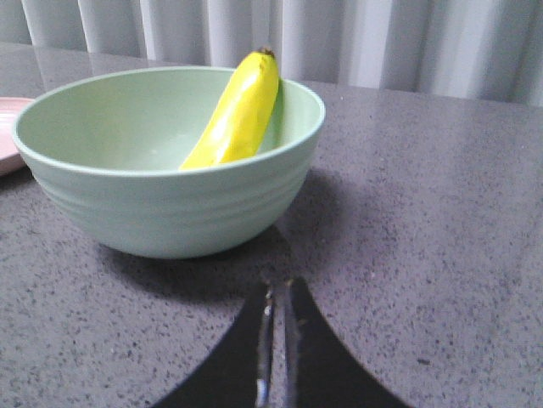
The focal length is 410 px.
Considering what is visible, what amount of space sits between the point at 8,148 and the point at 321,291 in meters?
0.359

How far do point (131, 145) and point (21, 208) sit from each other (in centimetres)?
10.0

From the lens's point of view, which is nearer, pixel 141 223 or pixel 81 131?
pixel 141 223

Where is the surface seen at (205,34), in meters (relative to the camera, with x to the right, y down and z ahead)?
(-0.120, -0.279, 0.726)

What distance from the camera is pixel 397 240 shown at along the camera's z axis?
30.9cm

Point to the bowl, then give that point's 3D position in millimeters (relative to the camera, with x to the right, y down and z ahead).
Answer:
(170, 204), at (-52, 5, 207)

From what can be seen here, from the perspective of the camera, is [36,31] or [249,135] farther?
[36,31]

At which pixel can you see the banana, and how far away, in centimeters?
(237, 110), 30.9 centimeters

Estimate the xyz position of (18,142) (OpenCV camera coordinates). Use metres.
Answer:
(-0.137, -0.028, 0.223)

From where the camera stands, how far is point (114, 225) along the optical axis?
22.2 centimetres

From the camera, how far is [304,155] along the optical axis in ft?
0.785

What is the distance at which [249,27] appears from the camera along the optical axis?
0.703 metres

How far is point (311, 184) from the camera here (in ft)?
1.242

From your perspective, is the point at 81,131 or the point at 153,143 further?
the point at 153,143

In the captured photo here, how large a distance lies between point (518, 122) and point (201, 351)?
0.481 meters

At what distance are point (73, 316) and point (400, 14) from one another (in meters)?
0.557

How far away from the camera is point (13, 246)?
0.978ft

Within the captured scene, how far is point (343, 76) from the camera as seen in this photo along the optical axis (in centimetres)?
68.3

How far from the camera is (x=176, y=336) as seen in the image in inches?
9.08
